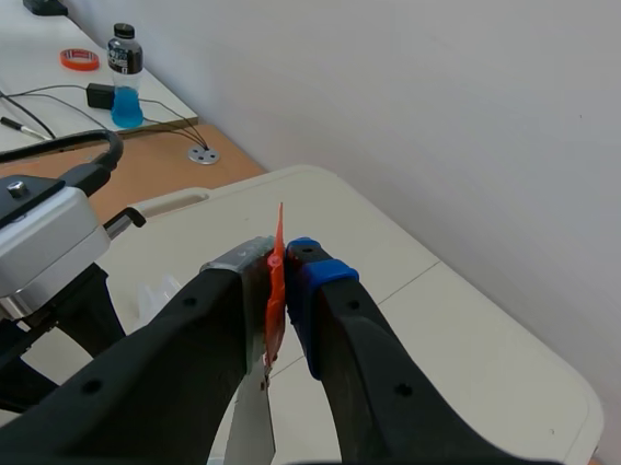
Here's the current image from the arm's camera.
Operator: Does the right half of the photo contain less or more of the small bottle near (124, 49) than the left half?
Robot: Less.
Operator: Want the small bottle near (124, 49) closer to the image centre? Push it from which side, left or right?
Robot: Left.
